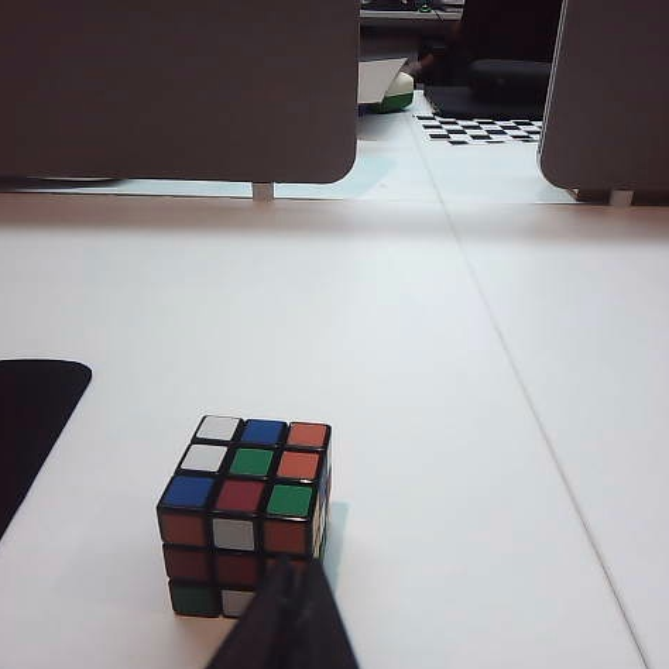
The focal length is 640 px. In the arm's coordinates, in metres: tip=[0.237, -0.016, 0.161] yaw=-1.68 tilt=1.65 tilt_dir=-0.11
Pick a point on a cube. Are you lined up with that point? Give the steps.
Cube: pixel (250, 510)
Spot straight below the gripper: below the image
Offset right in the image ~ -0.030 m
Offset up in the image ~ 0.109 m
Image right, in the arm's axes = (cos(yaw), sin(yaw)) = (cos(-1.68), sin(-1.68)) = (-0.109, -0.994)
Image up, in the arm's axes = (-sin(yaw), cos(yaw)) = (0.994, -0.109)
Move = offset right * image right + offset up * image up = -0.030 * (-0.109, -0.994) + 0.109 * (0.994, -0.109) = (0.112, 0.018) m
Target = tip + move = (0.237, -0.016) + (0.112, 0.018) = (0.349, 0.002) m
Distance to move = sqrt(0.112**2 + 0.018**2) = 0.113 m
Lined up (within 0.02 m)? 0.113 >= 0.02, so no
